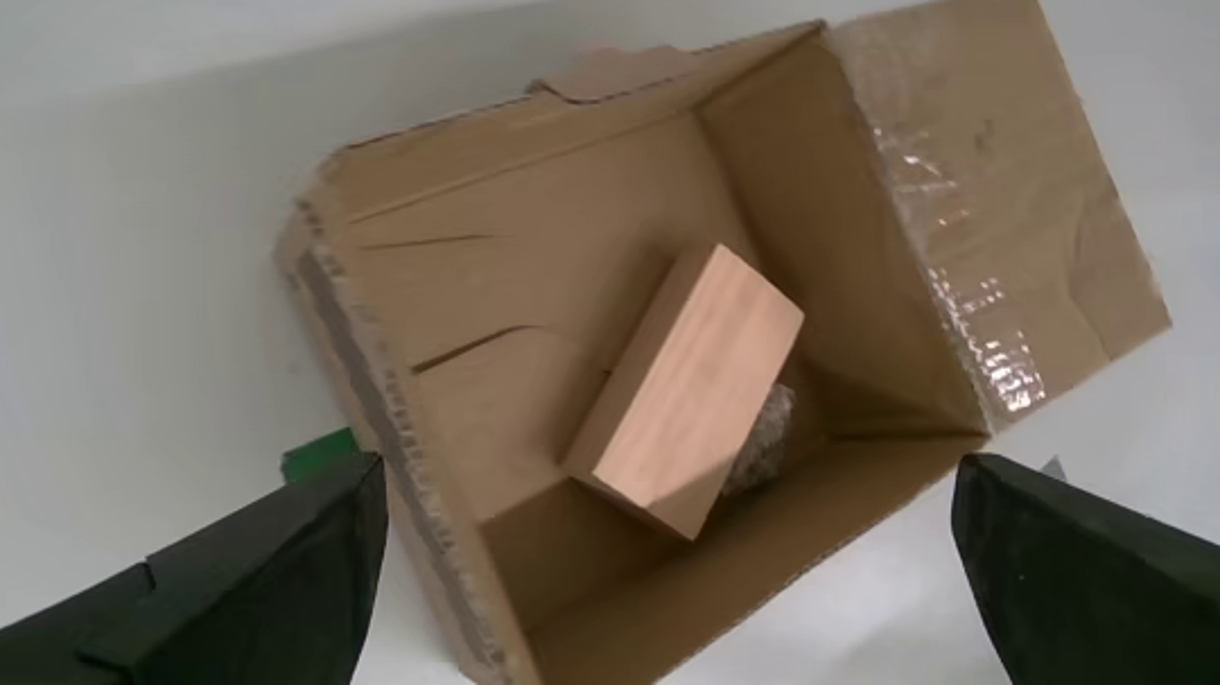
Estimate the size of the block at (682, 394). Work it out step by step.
True size ≈ 12.5 cm
Opposite edges: (626, 506), (749, 265)
Size in pixels = √((749 - 626)² + (506 - 265)²) = 271 px
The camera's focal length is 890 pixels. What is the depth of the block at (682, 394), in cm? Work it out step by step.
Depth = focal length × true size / size in pixels = 890 × 12.5 / 271 = 41.1 cm
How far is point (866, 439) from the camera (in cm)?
45.4
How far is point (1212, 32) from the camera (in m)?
0.717
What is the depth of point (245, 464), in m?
0.350
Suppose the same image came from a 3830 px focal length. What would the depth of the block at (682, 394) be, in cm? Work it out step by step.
Depth = focal length × true size / size in pixels = 3830 × 12.5 / 271 = 176.7 cm
